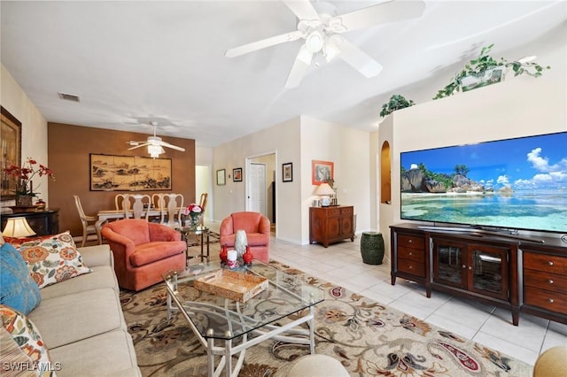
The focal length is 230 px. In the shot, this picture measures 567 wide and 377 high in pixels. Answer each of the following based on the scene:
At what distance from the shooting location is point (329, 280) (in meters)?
3.01

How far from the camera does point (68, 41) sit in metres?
2.38

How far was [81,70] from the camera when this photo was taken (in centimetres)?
296

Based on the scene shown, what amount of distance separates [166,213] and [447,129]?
525cm

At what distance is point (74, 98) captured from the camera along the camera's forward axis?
12.7 ft

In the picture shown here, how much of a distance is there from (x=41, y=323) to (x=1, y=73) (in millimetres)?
3265

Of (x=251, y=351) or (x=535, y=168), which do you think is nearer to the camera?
(x=251, y=351)

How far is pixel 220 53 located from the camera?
2.63 meters

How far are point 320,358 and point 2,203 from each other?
3873 mm

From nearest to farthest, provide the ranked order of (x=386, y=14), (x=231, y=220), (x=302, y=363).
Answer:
(x=302, y=363) < (x=386, y=14) < (x=231, y=220)

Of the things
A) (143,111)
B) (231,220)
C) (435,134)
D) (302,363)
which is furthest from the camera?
(143,111)

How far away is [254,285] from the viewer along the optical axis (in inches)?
69.8

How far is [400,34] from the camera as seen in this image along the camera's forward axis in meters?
2.30

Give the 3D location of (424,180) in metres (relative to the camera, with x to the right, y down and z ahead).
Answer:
(1.67, -0.09, 2.78)

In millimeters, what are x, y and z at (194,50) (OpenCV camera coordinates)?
(-973, -1505, 2564)

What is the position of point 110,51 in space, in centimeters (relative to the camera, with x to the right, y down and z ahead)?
(-190, -150, 257)

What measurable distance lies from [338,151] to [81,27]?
4.73m

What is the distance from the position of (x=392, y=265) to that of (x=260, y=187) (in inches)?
204

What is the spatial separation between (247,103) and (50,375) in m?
4.01

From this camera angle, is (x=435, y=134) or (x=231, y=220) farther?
(x=231, y=220)

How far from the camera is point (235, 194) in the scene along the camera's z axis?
23.5ft

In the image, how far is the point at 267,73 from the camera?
3074mm

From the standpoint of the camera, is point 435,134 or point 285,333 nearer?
point 285,333
